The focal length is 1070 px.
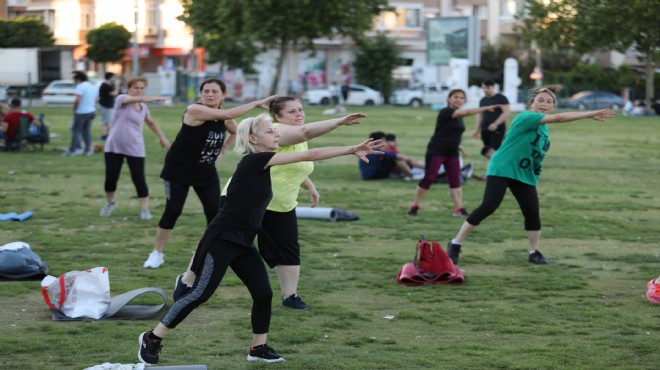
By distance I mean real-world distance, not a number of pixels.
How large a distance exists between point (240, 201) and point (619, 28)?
3424cm

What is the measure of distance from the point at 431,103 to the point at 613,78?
1343 cm

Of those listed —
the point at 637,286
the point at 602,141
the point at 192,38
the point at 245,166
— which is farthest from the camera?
the point at 192,38

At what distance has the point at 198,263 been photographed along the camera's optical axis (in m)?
6.60

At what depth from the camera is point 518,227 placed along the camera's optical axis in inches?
540

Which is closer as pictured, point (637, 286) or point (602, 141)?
point (637, 286)

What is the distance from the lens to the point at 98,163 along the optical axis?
2278cm

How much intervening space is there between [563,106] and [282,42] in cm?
2155

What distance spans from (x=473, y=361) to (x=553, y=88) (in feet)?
14.2

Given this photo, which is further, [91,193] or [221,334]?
[91,193]

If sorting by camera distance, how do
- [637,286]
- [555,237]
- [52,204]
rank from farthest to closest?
[52,204] → [555,237] → [637,286]

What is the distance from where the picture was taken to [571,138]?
33.6 m

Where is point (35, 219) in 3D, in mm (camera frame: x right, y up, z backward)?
(-3837, -450, -14000)

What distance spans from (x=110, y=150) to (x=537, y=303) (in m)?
6.11

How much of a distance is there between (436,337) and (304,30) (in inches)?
1727

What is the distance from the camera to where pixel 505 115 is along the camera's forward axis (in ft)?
56.4

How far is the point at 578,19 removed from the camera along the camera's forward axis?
4050 centimetres

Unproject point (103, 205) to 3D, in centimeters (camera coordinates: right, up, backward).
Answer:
(-328, -30, -1558)

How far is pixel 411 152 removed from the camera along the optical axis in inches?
1027

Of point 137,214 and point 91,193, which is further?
point 91,193

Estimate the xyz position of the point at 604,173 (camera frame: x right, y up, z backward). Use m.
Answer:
(5.62, 0.24, -22.02)

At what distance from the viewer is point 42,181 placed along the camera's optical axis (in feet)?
62.2

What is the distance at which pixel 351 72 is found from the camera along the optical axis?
255 feet
